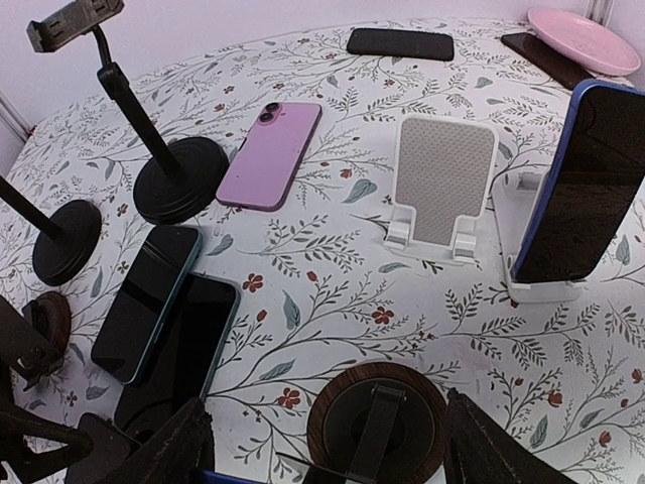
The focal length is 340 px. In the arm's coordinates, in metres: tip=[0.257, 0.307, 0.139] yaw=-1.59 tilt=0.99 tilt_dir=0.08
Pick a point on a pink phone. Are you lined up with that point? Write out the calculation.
Pink phone: pixel (272, 151)
Where the gripper would land if it went straight down: (358, 420)
Offset right in the image ≈ -0.070 m
Offset up in the image ≈ 0.244 m
Image right, in the arm's axes = (cos(yaw), sin(yaw)) = (cos(-1.59), sin(-1.59)) = (-0.019, -1.000)
Image up, in the arm's axes = (-sin(yaw), cos(yaw)) = (1.000, -0.019)
Move = offset right * image right + offset up * image up = -0.070 * (-0.019, -1.000) + 0.244 * (1.000, -0.019) = (0.245, 0.065) m
Target = tip + move = (0.257, 0.307) + (0.245, 0.065) = (0.502, 0.372) m
Length of the move = sqrt(0.245^2 + 0.065^2) = 0.253 m
Lined up (within 0.02 m)? 0.253 >= 0.02, so no
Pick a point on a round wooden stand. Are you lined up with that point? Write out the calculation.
Round wooden stand: pixel (378, 424)
Where the gripper would land if it went straight down: (358, 420)
Offset right in the image ≈ 0.012 m
Offset up in the image ≈ -0.004 m
Image right, in the arm's axes = (cos(yaw), sin(yaw)) = (cos(-1.59), sin(-1.59)) = (-0.019, -1.000)
Image up, in the arm's axes = (-sin(yaw), cos(yaw)) = (1.000, -0.019)
Move = offset right * image right + offset up * image up = 0.012 * (-0.019, -1.000) + (-0.004) * (1.000, -0.019) = (-0.004, -0.012) m
Target = tip + move = (0.257, 0.307) + (-0.004, -0.012) = (0.253, 0.295) m
Length of the move = sqrt((-0.004)^2 + (-0.012)^2) = 0.013 m
Lined up (within 0.02 m)? 0.013 < 0.02, so yes
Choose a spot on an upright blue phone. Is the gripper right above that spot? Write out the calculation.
Upright blue phone: pixel (579, 182)
Where the gripper would land if it went straight down: (358, 420)
Offset right in the image ≈ 0.137 m
Offset up in the image ≈ 0.098 m
Image right, in the arm's axes = (cos(yaw), sin(yaw)) = (cos(-1.59), sin(-1.59)) = (-0.019, -1.000)
Image up, in the arm's axes = (-sin(yaw), cos(yaw)) = (1.000, -0.019)
Move = offset right * image right + offset up * image up = 0.137 * (-0.019, -1.000) + 0.098 * (1.000, -0.019) = (0.095, -0.139) m
Target = tip + move = (0.257, 0.307) + (0.095, -0.139) = (0.352, 0.168) m
Length of the move = sqrt(0.095^2 + (-0.139)^2) = 0.168 m
Lined up (within 0.02 m)? 0.168 >= 0.02, so no
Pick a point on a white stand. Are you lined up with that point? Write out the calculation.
White stand: pixel (441, 182)
Where the gripper would land if it went straight down: (358, 420)
Offset right in the image ≈ 0.067 m
Offset up in the image ≈ 0.138 m
Image right, in the arm's axes = (cos(yaw), sin(yaw)) = (cos(-1.59), sin(-1.59)) = (-0.019, -1.000)
Image up, in the arm's axes = (-sin(yaw), cos(yaw)) = (1.000, -0.019)
Move = offset right * image right + offset up * image up = 0.067 * (-0.019, -1.000) + 0.138 * (1.000, -0.019) = (0.137, -0.070) m
Target = tip + move = (0.257, 0.307) + (0.137, -0.070) = (0.394, 0.237) m
Length of the move = sqrt(0.137^2 + (-0.070)^2) = 0.154 m
Lined up (within 0.02 m)? 0.154 >= 0.02, so no
